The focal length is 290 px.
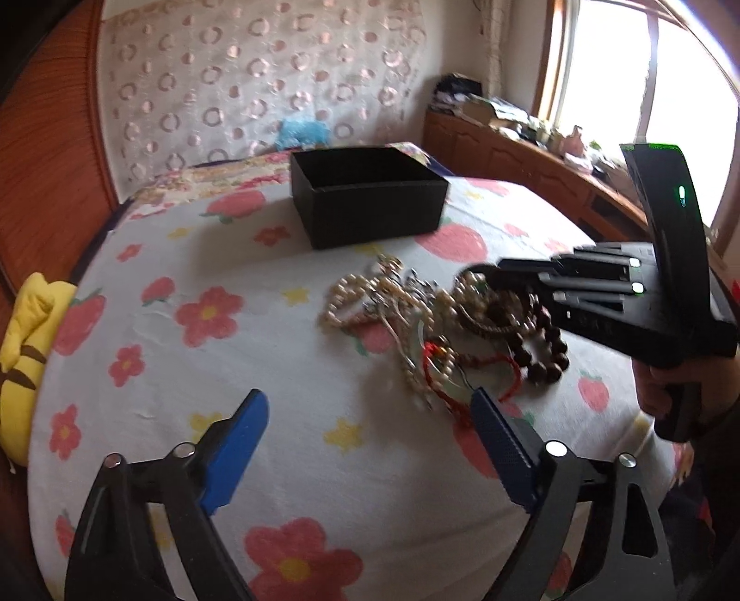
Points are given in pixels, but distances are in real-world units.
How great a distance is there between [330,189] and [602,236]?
1325mm

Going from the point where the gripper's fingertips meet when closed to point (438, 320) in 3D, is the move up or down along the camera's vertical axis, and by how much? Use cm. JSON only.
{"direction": "up", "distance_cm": 3.1}

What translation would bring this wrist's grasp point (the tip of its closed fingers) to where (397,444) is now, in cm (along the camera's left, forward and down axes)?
(-1.5, 0.4, 3.2)

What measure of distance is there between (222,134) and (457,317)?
6.918 ft

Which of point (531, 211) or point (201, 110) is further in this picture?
point (201, 110)

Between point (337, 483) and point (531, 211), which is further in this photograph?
point (531, 211)

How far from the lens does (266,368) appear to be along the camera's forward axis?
158mm

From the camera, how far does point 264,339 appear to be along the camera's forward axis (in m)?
0.17

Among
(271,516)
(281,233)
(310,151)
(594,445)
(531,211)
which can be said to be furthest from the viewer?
(531,211)

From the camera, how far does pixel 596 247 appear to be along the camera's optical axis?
0.16 meters

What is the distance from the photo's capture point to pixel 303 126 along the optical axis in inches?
65.64

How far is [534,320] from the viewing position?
19.5cm

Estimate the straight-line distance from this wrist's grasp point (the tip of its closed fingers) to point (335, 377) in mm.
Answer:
34

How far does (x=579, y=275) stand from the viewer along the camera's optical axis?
0.16m

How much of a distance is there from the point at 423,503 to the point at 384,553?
31 millimetres

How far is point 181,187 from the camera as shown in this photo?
0.93 m

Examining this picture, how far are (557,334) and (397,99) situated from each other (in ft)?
7.32

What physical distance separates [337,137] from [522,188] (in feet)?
6.02

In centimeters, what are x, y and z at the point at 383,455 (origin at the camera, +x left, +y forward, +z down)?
(-0.7, 13.0, 7.1)

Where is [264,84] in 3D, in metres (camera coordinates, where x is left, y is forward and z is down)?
(0.708, 1.354, -1.550)

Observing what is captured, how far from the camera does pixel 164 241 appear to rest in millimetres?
242

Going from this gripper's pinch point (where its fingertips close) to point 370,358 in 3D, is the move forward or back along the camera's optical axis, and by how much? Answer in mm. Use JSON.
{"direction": "forward", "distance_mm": 39}

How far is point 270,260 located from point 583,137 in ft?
5.75

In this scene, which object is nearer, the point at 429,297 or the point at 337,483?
the point at 337,483

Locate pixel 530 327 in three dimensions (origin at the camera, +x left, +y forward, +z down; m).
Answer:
(-0.121, 0.190, 0.010)

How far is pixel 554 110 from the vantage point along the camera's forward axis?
128.4 cm

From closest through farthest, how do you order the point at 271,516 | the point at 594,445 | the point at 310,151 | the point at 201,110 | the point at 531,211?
the point at 271,516 → the point at 594,445 → the point at 310,151 → the point at 531,211 → the point at 201,110
